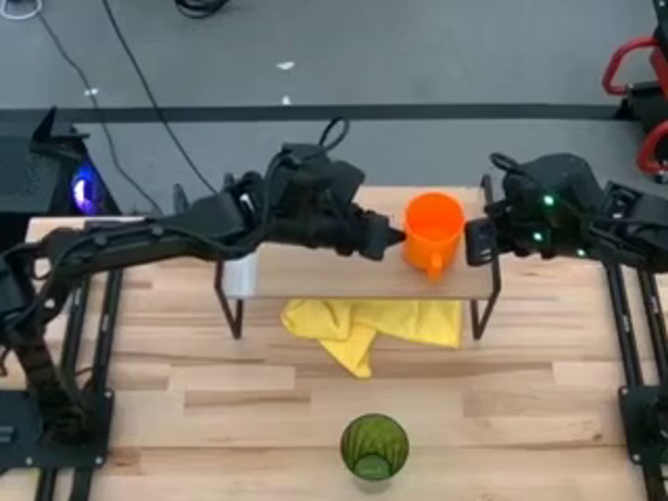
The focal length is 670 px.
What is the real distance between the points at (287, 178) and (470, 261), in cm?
24.1
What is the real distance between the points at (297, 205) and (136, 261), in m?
0.194
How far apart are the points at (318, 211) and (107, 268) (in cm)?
26.0
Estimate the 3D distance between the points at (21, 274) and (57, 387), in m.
0.210
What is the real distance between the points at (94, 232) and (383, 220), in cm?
32.3
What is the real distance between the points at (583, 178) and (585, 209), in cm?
4.2
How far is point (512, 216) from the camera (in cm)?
81.8
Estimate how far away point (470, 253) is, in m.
0.804
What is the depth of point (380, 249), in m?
0.802
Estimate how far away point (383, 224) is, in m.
0.795
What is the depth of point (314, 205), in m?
0.836
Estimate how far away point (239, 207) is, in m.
0.788
